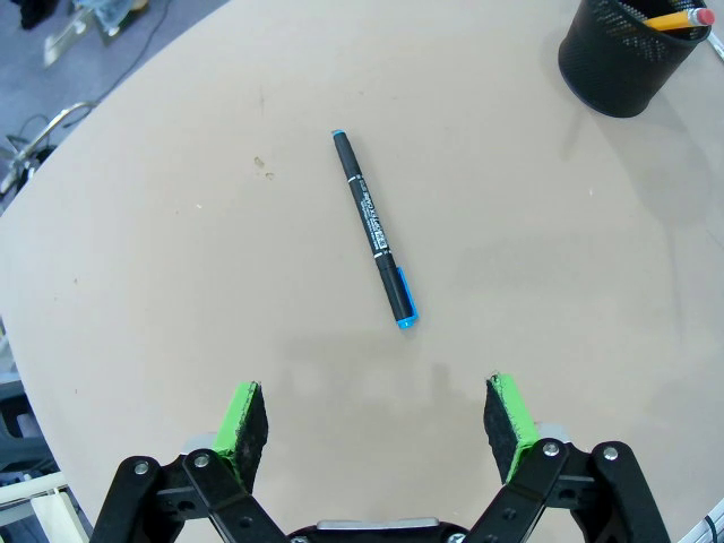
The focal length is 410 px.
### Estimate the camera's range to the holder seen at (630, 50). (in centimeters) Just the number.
17.1

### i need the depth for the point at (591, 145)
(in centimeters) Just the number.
23.9

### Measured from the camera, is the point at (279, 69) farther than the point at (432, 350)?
yes

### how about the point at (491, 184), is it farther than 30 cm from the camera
no

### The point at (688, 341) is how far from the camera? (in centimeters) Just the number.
21.5

